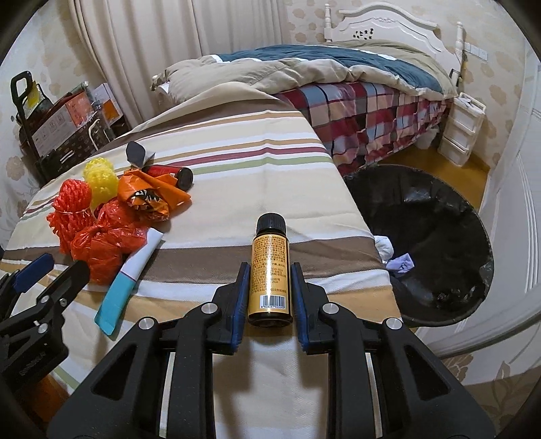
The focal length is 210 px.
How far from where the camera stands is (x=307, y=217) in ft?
0.512

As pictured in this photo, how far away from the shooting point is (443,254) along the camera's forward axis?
272 mm

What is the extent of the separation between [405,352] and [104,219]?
20.0 centimetres

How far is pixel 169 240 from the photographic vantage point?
155 millimetres

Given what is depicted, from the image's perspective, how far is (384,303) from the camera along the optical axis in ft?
0.349

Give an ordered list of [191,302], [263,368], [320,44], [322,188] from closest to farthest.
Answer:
[263,368], [191,302], [322,188], [320,44]

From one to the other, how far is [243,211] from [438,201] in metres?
0.333

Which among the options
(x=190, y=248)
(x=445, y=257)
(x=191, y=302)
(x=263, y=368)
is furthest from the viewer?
(x=445, y=257)

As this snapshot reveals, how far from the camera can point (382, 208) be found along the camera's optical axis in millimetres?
321

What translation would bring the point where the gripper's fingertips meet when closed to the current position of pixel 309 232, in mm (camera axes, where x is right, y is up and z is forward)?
(26, 26, 17)

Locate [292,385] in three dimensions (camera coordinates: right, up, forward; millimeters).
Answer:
(11, -89, 84)

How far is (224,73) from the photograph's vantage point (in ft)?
1.331

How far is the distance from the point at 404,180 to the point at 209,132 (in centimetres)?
32.7

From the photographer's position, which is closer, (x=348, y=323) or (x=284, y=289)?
(x=348, y=323)

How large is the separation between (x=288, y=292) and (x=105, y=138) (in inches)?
58.61

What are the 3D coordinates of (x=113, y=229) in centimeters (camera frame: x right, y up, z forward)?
(-12.2, -0.9, 12.7)

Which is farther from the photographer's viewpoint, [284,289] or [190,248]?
[190,248]

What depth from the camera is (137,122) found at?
146.4cm

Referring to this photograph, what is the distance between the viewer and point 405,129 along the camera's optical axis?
812 millimetres

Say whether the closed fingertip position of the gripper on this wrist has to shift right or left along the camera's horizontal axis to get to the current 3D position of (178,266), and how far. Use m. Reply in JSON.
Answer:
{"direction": "left", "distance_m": 0.069}

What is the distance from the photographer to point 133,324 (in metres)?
0.109

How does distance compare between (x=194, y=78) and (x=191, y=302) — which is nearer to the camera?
(x=191, y=302)

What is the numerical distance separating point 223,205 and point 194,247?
0.148 ft

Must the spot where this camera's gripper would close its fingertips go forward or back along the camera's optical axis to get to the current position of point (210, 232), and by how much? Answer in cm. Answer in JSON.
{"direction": "forward", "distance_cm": 2.7}

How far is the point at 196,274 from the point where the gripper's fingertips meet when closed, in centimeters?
5.2

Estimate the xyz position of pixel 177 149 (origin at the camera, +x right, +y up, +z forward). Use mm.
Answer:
(-131, 95, 258)

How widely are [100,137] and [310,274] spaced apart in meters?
1.391
